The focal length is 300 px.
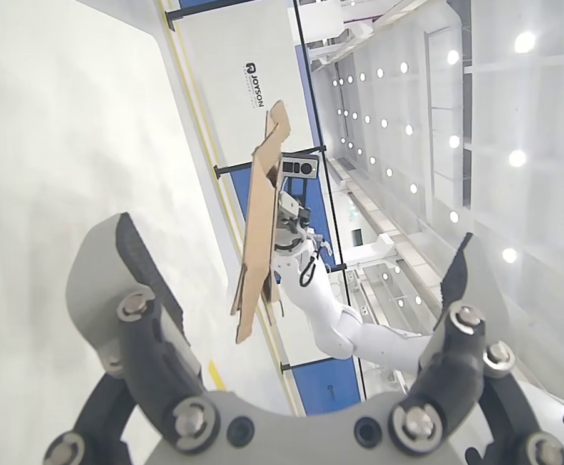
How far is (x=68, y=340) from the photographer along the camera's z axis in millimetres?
277

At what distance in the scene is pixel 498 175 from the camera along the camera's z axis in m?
4.29

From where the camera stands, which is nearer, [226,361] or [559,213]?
[226,361]

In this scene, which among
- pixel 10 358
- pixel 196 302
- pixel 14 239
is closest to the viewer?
pixel 10 358

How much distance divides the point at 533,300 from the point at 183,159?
5420 mm

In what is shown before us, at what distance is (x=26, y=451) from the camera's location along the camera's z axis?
212mm

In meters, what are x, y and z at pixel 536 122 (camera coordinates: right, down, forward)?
(3.324, -1.436, 3.481)

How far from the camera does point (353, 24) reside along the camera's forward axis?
18.829 feet

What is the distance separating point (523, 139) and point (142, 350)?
5.14 meters

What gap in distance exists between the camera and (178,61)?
8.830 feet

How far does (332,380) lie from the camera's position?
4372 mm

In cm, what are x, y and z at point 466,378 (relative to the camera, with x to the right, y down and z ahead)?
(4.2, 3.3, 6.4)

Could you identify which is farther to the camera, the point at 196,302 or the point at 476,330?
the point at 196,302

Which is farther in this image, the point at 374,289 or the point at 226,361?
the point at 374,289

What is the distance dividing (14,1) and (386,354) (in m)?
0.78

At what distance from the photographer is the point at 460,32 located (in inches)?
169.06

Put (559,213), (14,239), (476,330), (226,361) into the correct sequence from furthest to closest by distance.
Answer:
(559,213)
(226,361)
(14,239)
(476,330)

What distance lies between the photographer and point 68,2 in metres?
0.34

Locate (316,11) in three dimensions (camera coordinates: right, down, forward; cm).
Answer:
(60.1, -393.3, 505.3)

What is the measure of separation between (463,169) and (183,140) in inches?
225.51

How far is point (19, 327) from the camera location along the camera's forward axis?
0.757 feet

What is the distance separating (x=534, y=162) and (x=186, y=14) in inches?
177.49

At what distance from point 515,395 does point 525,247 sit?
534.0 cm
